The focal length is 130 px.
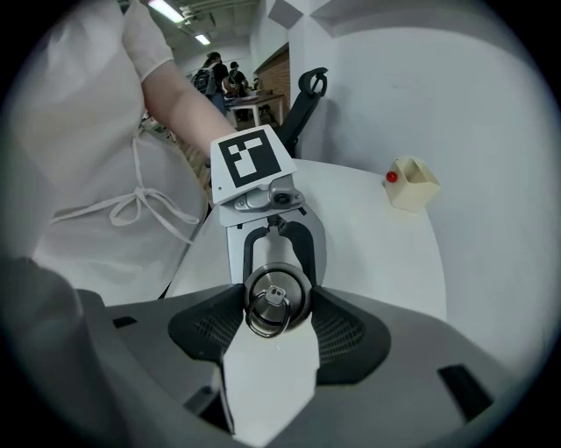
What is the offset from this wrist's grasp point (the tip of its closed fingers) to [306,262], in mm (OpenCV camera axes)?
(40, 0, 61)

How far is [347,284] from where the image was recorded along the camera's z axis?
21.5 cm

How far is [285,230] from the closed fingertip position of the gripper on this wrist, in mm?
87

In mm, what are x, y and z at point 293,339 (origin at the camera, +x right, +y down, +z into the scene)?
(20, 193, 175)

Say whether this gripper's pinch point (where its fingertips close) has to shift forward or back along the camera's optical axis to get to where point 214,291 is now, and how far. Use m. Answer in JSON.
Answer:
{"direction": "back", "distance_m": 0.035}

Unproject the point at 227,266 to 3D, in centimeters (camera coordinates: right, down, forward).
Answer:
(-11.0, 9.1, 25.1)

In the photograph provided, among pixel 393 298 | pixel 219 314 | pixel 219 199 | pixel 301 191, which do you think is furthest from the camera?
pixel 301 191

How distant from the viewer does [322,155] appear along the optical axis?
1100 mm

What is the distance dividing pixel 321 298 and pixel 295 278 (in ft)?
0.081

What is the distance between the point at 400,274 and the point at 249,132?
35.7cm

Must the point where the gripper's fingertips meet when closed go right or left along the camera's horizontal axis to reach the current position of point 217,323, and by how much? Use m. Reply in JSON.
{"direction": "left", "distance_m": 0.028}

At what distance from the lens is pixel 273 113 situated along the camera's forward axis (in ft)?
7.689

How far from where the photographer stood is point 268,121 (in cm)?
241.5

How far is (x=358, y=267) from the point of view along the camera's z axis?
0.230 metres

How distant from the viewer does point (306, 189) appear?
1.163 feet

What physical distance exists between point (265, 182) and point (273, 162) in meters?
0.024

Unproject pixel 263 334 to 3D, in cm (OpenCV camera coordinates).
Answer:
(-1.3, 8.5, 8.1)

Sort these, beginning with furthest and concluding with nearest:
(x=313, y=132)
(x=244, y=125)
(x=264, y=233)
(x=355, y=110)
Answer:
(x=244, y=125), (x=313, y=132), (x=355, y=110), (x=264, y=233)

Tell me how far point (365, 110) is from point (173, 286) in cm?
108.4

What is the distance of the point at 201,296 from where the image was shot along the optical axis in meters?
0.061

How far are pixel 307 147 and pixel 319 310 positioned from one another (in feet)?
4.175

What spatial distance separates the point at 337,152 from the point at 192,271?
43.45 inches

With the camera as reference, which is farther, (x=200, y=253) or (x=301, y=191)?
(x=301, y=191)

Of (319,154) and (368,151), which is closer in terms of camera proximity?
(368,151)

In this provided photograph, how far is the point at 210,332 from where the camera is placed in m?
0.052

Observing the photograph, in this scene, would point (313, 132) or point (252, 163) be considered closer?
point (252, 163)

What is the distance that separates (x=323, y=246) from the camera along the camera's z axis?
15.6 cm
